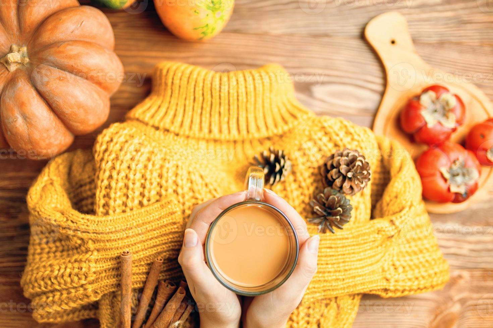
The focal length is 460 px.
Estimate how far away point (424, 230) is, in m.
0.523
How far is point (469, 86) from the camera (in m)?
0.586
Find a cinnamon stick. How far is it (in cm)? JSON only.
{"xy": [181, 305], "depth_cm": 46.2}
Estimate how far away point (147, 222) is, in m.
0.466
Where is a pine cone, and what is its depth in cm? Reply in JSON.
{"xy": [346, 171], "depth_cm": 48.6}
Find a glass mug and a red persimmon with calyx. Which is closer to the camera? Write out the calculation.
Glass mug: at (251, 243), depth ~ 39.0 cm
Red persimmon with calyx: at (433, 115), depth ~ 56.0 cm
Compare the depths: 39.0 < 56.0
Closer: glass mug
